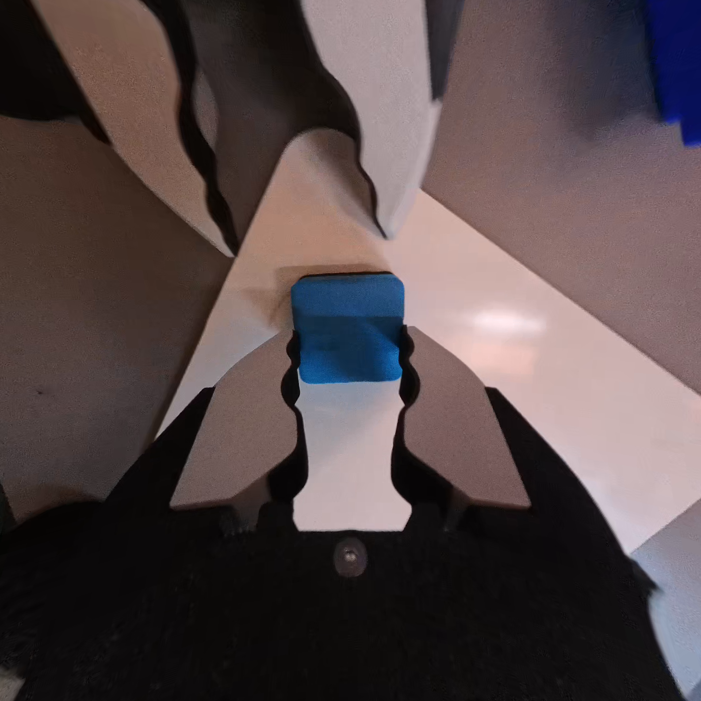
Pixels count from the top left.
(1) What's the distance to the spot at 152,343 from the camera position? [centimeters]
Solution: 15.9
(2) Distance, the spot at 468,508 to the spot at 195,418? [centimeters]
Solution: 7.2
(3) I want to know how far the spot at 180,162 is from the camera. [centimeters]
Solution: 9.4
(4) Who's closer to the camera, the spot at 468,508 or the spot at 685,451?
Solution: spot at 468,508
(5) In terms of depth, which comes first from the camera: the spot at 341,333 or the spot at 195,418?
Solution: spot at 195,418
(6) Please tell me the depth of the spot at 250,460 as seen from the camera. [centimeters]
Solution: 7.0
(7) Can you estimate how far the spot at 250,460 is from the spot at 180,162? [centimeters]
Solution: 9.5
